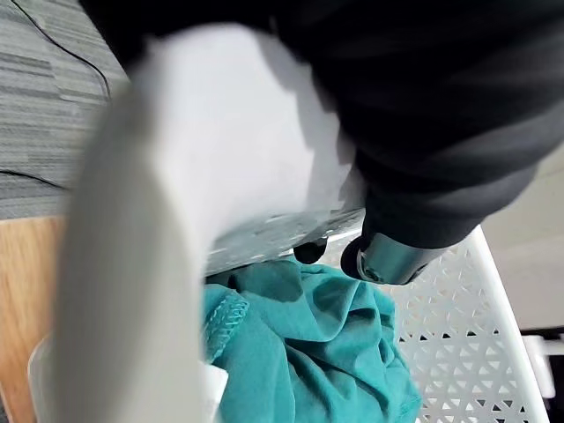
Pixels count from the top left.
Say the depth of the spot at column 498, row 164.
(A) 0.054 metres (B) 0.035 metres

A

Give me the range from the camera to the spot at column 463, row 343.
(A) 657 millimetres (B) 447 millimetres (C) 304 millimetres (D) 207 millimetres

D

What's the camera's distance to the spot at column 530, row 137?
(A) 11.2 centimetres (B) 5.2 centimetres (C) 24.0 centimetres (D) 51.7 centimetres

B

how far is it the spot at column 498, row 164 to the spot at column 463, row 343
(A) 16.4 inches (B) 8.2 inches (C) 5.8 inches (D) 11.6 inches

B

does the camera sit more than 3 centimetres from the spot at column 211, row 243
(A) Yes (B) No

A

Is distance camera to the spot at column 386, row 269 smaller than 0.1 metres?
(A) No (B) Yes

B

